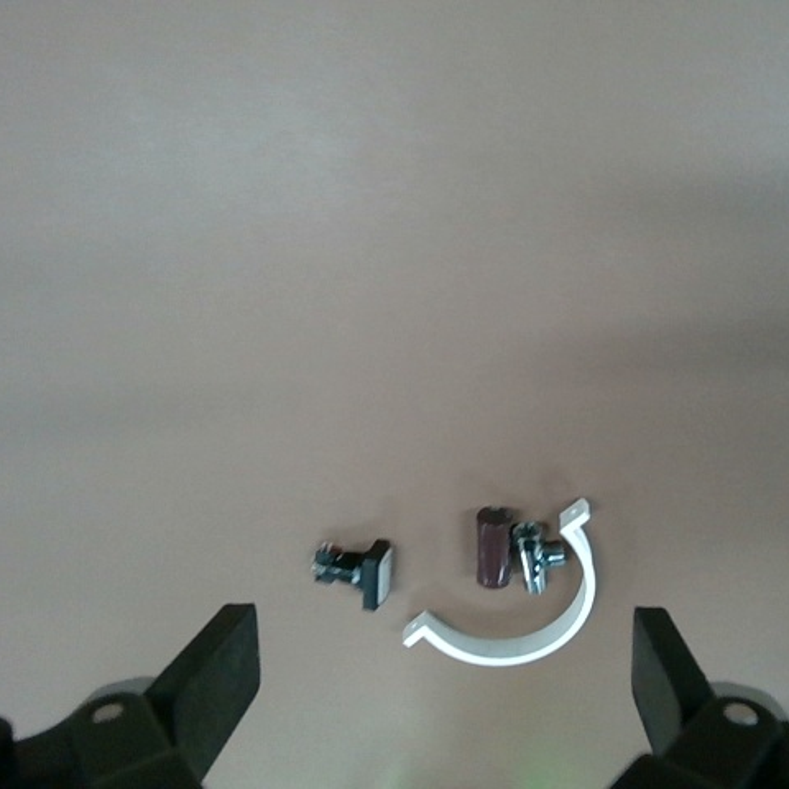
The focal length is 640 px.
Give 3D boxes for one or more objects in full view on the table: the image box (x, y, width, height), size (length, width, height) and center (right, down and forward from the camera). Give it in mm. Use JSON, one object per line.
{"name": "dark brown cylinder", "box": [477, 506, 36, 82], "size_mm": [59, 27, 28], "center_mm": [81, 122, 510]}
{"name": "silver metal connector", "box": [511, 521, 56, 74], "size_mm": [60, 38, 21], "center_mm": [120, 131, 511]}
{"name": "white curved plastic piece", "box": [403, 498, 192, 169], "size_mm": [196, 100, 24], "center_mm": [109, 177, 527]}

